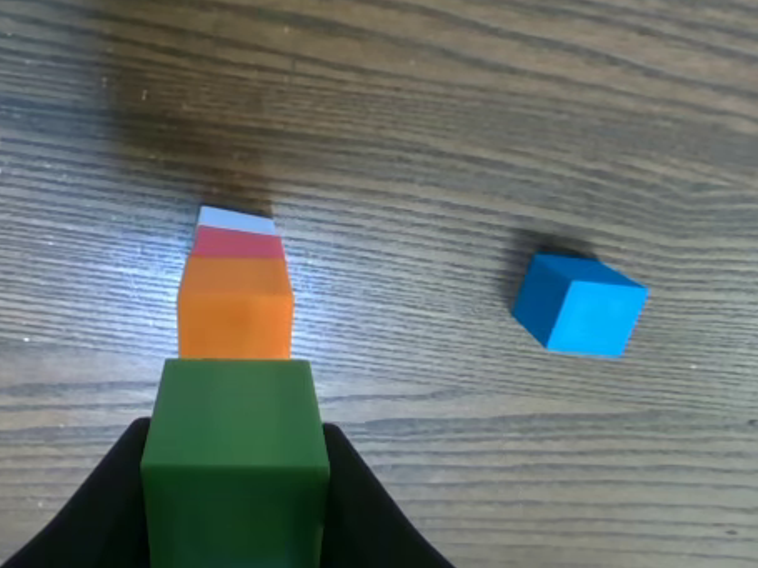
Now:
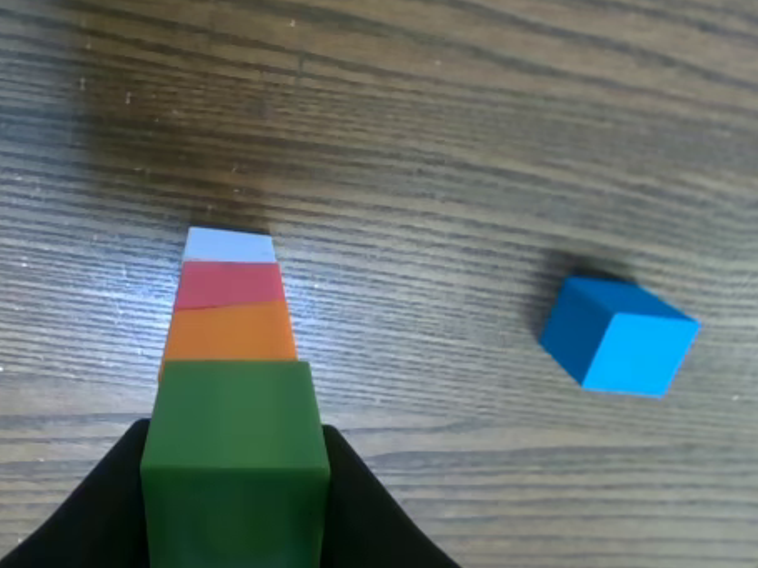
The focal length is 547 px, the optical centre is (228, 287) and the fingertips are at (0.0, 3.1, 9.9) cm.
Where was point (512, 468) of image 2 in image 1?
[492, 435]
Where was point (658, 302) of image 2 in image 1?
[619, 277]
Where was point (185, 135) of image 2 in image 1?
[194, 127]
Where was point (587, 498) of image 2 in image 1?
[563, 464]
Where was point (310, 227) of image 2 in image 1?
[304, 208]
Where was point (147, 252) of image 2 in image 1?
[159, 231]
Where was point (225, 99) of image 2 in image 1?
[228, 95]
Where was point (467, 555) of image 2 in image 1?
[454, 519]
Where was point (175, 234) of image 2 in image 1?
[185, 215]
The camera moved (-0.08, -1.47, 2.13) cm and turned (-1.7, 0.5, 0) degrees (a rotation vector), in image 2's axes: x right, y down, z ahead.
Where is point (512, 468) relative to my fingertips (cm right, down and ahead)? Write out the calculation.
Match in image 1: (492, 435)
Lens distortion: small
Corrected for the turn = (492, 435) rotated by (1.7, -0.5, 0) degrees = (484, 417)
Parallax in y = 417 - 468 = -51 px
Pixels from centre = 417 - 287 = 130 px
Depth = (focal length × move down - pixels from centre × move ahead) / parallax = (547 × (-1.47) - 130 × 2.13) / (-51) = (-804.09 - 276.9) / (-51) = -1080.99 / (-51) = 21.2 cm
Right of the camera = (x - centre x) × depth / focal length = (512 - 228) × 21.2 / 547 = 11.0 cm
Down from the camera = (y - centre y) × depth / focal length = (468 - 287) × 21.2 / 547 = 7.0 cm
Offset = (right, down, depth) - fingertips = (11.0, 7.0, 21.2) - (0.0, 3.1, 9.9) = (11.0, 3.9, 11.3) cm
Between the fingers? no
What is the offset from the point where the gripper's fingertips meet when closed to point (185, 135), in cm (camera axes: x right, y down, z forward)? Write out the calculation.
Match in image 1: (194, 127)
Lens distortion: small
Corrected for the turn = (194, 127) rotated by (1.7, -0.5, 0) degrees = (189, 109)
Parallax in y = 109 - 135 = -26 px
Pixels from centre = 109 - 287 = -178 px
Depth = (focal length × move down - pixels from centre × move ahead) / parallax = (547 × (-1.47) - (-178) × 2.13) / (-26) = (-804.09 - (-379.14)) / (-26) = -424.95 / (-26) = 16.3 cm
Right of the camera = (x - centre x) × depth / focal length = (185 - 228) × 16.3 / 547 = -1.3 cm
Down from the camera = (y - centre y) × depth / focal length = (135 - 287) × 16.3 / 547 = -4.5 cm
Offset = (right, down, depth) - fingertips = (-1.3, -4.5, 16.3) - (0.0, 3.1, 9.9) = (-1.3, -7.6, 6.4) cm
Between the fingers? no
